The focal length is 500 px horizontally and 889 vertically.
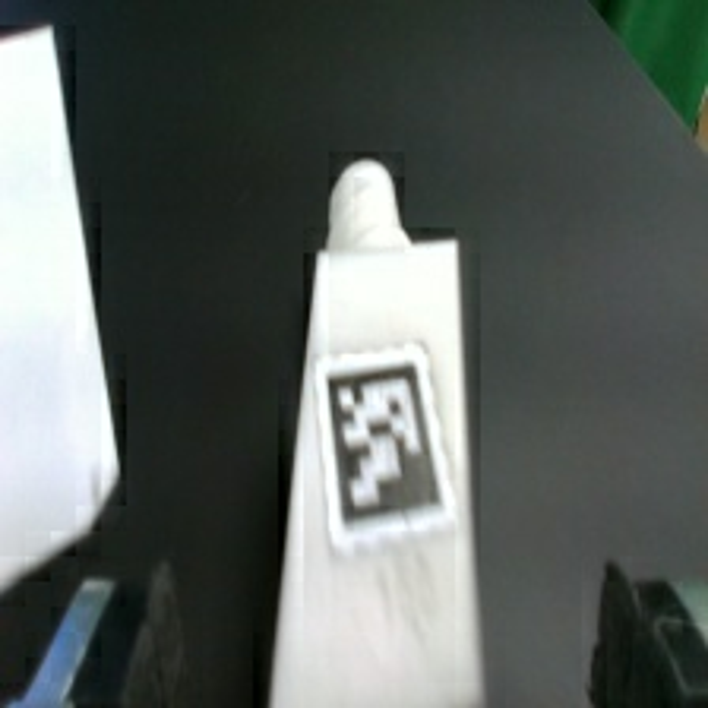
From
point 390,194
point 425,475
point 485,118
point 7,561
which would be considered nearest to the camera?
point 425,475

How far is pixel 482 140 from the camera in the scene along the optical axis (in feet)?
0.660

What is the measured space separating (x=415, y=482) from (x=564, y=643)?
0.184 feet

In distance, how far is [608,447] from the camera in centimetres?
15.0

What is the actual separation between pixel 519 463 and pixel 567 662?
33 mm

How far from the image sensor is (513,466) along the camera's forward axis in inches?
5.69

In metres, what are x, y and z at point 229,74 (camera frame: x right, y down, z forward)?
(-0.052, -0.062, 0.201)

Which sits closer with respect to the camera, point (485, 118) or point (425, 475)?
point (425, 475)

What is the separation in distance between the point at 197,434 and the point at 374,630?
72mm

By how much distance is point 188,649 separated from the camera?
116 mm

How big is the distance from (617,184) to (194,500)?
0.562 feet

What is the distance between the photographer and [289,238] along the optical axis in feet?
0.557

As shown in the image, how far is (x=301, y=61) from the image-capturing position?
0.209m

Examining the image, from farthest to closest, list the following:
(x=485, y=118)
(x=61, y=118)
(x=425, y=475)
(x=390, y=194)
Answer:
1. (x=485, y=118)
2. (x=61, y=118)
3. (x=390, y=194)
4. (x=425, y=475)

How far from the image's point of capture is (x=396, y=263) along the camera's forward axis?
4.75 inches

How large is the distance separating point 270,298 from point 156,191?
4.8 cm

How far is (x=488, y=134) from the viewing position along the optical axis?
0.667 ft

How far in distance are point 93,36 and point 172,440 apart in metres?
0.120

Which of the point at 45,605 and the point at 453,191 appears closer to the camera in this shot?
the point at 45,605

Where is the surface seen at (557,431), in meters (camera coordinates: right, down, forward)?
(0.060, 0.014, 0.151)

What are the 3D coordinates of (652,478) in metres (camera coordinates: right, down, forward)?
(0.086, 0.022, 0.147)

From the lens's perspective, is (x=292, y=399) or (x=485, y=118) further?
(x=485, y=118)

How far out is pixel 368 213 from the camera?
0.449 feet
